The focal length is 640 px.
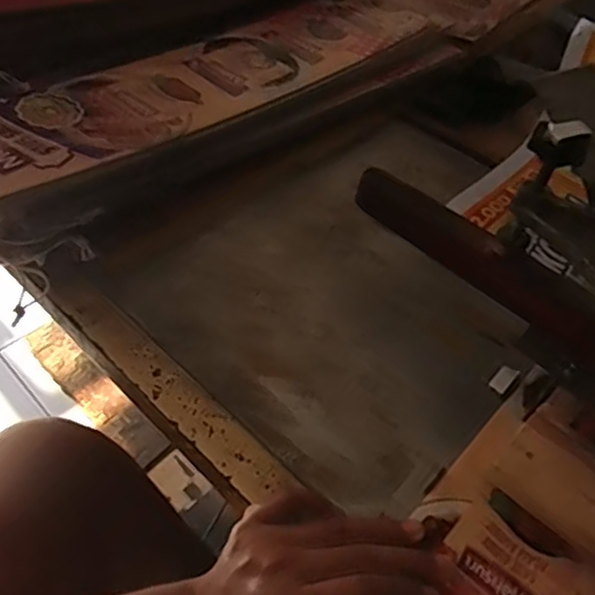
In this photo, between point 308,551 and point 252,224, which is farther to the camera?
point 252,224

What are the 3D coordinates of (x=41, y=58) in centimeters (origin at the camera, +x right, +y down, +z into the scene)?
(-23.8, -22.3, 57.5)

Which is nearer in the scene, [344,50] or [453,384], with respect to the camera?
[453,384]

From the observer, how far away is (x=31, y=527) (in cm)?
64.5

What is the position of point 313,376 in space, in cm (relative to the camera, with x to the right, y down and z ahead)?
(1.2, 5.9, 48.5)

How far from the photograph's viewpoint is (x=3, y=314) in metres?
1.579

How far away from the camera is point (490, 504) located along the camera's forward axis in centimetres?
43.0

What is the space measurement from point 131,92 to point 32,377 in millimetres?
1108

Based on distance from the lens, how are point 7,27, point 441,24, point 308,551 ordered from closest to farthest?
point 308,551 < point 7,27 < point 441,24

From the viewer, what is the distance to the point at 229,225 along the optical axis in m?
0.569

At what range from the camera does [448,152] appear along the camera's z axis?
2.271ft

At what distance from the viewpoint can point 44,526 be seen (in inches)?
25.84

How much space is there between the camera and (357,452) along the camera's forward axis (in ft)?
1.466

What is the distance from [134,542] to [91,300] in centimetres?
35.5

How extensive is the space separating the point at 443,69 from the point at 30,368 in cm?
117.8

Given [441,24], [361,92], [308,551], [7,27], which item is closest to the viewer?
[308,551]

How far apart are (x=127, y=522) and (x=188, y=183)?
0.400 meters

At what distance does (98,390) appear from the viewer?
1463 millimetres

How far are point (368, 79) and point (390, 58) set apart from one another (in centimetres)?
4.6

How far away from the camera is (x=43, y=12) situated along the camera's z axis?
0.562 meters

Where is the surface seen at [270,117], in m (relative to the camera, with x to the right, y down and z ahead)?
(-0.026, -0.173, 0.602)

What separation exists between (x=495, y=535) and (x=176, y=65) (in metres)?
0.499

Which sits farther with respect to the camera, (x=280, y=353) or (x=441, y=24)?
(x=441, y=24)
